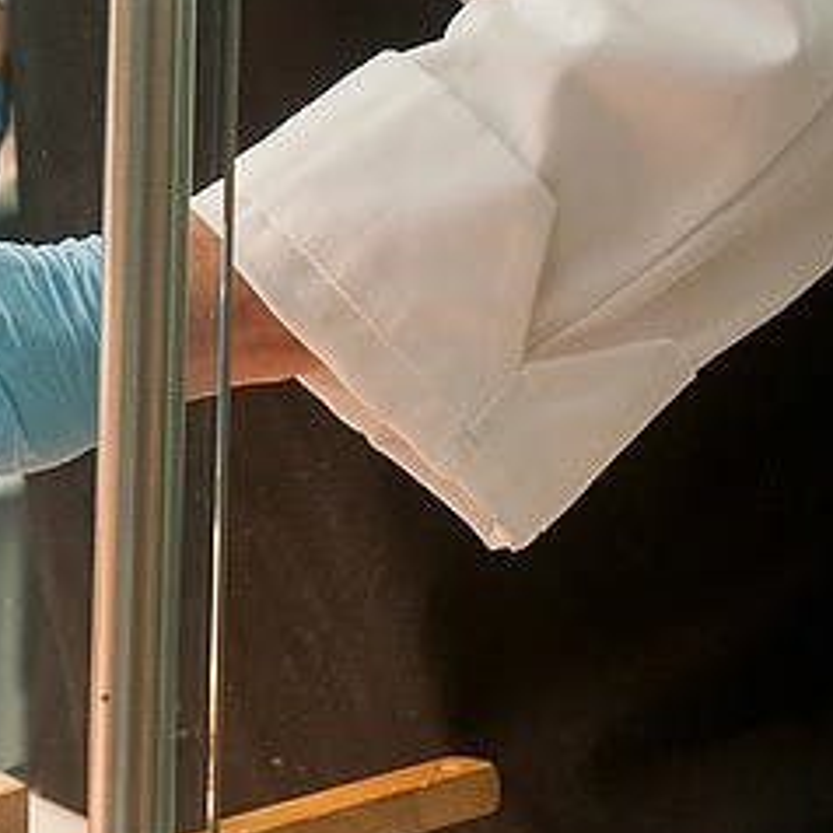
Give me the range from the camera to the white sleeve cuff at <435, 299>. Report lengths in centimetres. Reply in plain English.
In camera coordinates, the white sleeve cuff at <435, 299> has a depth of 184.9 centimetres.
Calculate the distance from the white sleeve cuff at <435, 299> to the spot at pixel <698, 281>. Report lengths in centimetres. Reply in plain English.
The white sleeve cuff at <435, 299> and the spot at pixel <698, 281> sit about 12.4 centimetres from each other.
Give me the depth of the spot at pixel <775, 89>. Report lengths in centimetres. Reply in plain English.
From the viewpoint of this photo, the spot at pixel <775, 89> is 187.4 centimetres away.
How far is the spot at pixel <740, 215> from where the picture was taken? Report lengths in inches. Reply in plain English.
Looking through the camera, the spot at pixel <740, 215> is about 74.9 inches away.
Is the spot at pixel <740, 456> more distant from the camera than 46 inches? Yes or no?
yes
